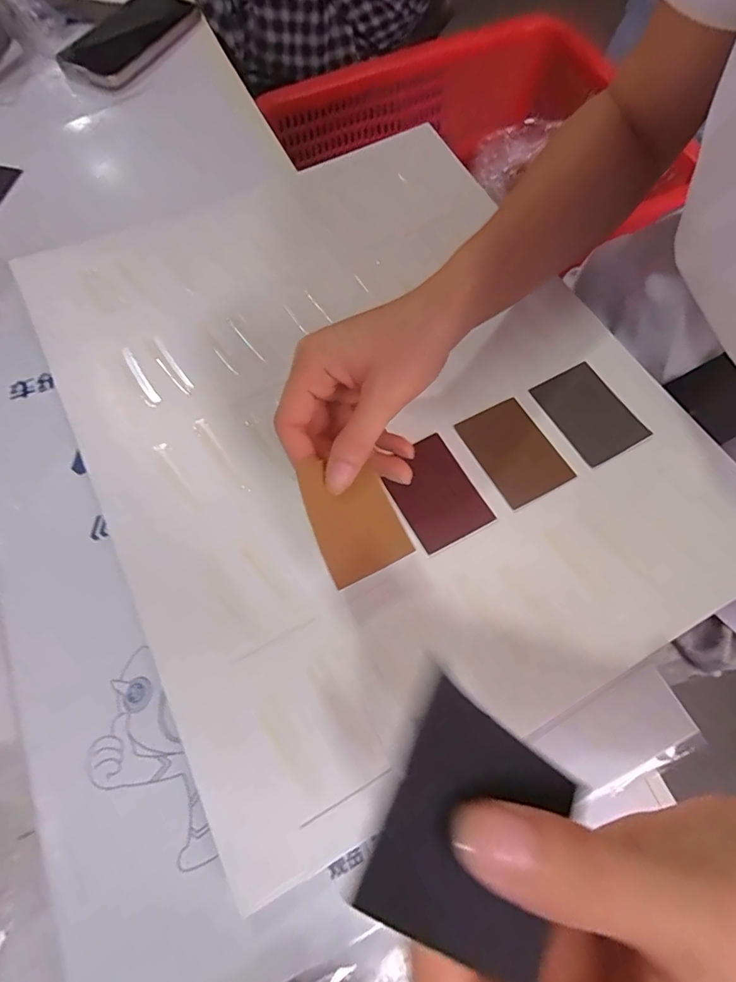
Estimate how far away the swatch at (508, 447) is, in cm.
32.3
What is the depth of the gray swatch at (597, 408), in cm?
33.4
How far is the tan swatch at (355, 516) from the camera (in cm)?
27.6
